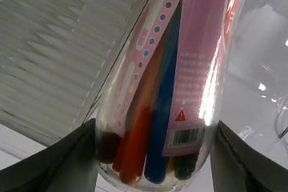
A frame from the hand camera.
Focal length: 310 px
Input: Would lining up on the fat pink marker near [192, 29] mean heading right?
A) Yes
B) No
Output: A)
